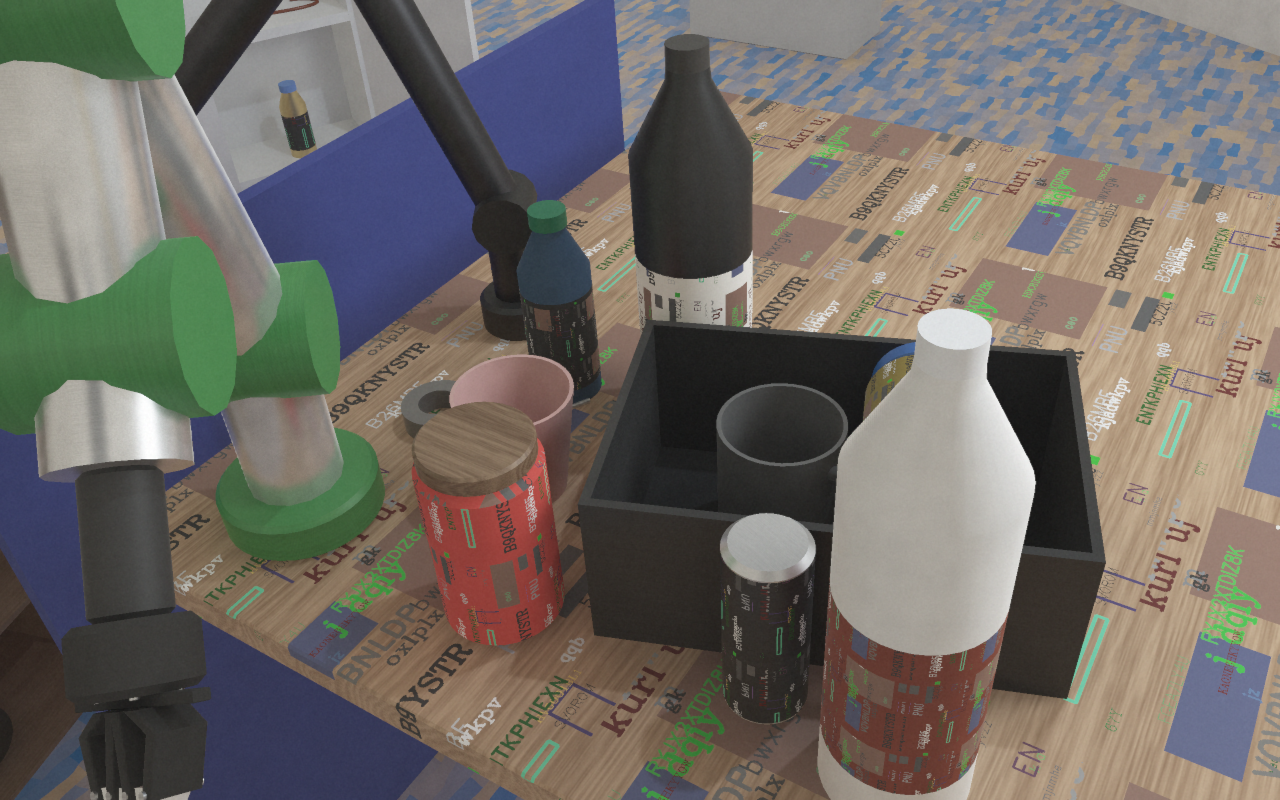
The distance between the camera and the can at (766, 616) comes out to 61.7 centimeters.
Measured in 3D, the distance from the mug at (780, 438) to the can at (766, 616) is 22.1 centimeters.
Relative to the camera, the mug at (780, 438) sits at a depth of 81.5 centimeters.
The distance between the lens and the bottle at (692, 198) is 75.9 centimeters.
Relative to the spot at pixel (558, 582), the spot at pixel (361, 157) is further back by 42.0 centimeters.
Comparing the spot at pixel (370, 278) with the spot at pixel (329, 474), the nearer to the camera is the spot at pixel (329, 474).
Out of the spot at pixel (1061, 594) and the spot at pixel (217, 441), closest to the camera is the spot at pixel (1061, 594).
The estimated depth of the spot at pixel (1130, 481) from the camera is 83.1 centimeters.
